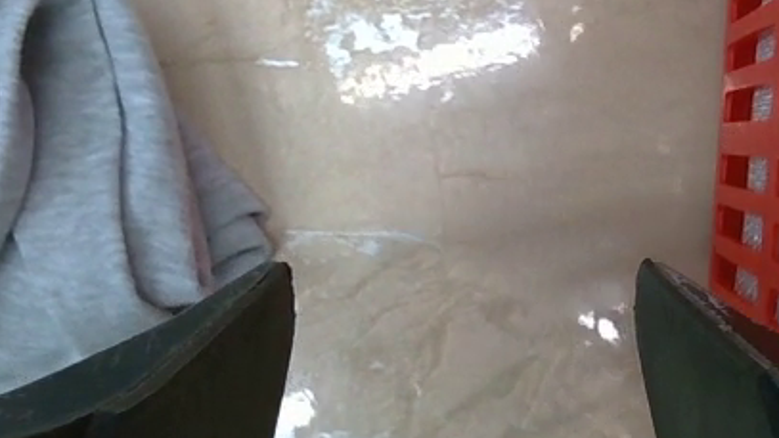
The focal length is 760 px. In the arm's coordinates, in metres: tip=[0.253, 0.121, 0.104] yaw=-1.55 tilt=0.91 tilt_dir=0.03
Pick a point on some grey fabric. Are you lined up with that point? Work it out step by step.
Grey fabric: at (37, 213)
Where the gripper would land if lowered straight down: (472, 255)
Offset right in the picture: about -0.114 m
Offset up in the picture: about 0.013 m
Picture right, in the arm's axes = (cos(yaw), sin(yaw)) = (cos(-1.55), sin(-1.55)) = (0.021, -1.000)
Picture up, in the arm's axes = (-sin(yaw), cos(yaw)) = (1.000, 0.021)
Move = offset right * picture right + offset up * picture up = -0.114 * (0.021, -1.000) + 0.013 * (1.000, 0.021) = (0.011, 0.114) m
Goal = tip + move = (0.253, 0.121) + (0.011, 0.114) = (0.264, 0.235) m
Distance to move = sqrt(0.011^2 + 0.114^2) = 0.115 m
Lined up (within 0.02 m)? 0.115 >= 0.02, so no
